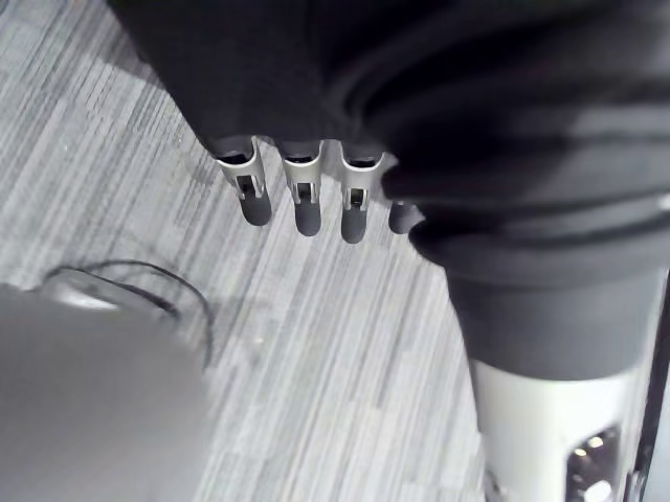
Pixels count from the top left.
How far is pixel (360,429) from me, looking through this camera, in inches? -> 25.3
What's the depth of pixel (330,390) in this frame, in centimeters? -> 62.2
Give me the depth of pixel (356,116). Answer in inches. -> 2.7
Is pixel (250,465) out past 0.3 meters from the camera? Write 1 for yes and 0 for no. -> 1
